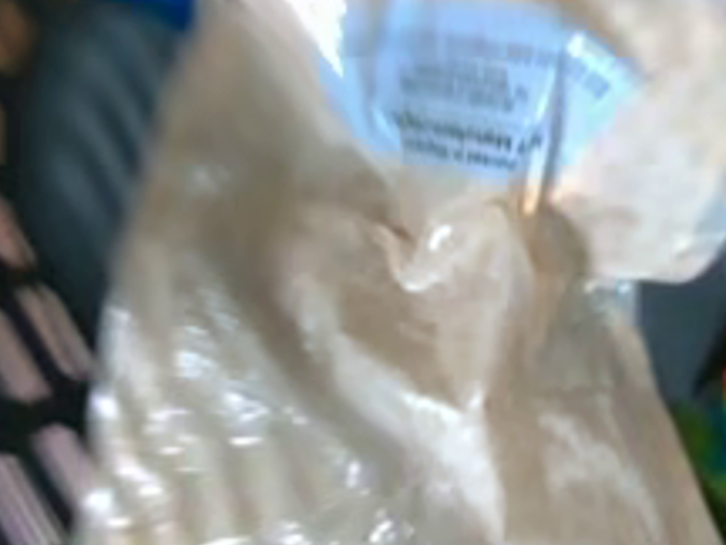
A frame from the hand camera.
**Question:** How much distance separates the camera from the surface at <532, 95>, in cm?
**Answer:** 23.9 cm

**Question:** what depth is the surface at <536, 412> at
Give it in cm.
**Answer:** 23.8 cm

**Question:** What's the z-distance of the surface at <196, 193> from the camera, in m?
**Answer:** 0.262 m

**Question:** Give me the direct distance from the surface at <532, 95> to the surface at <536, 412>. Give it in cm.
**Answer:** 6.9 cm

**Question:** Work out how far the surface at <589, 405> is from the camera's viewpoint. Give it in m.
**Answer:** 0.238 m

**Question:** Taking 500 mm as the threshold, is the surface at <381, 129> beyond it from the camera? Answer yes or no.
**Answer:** No

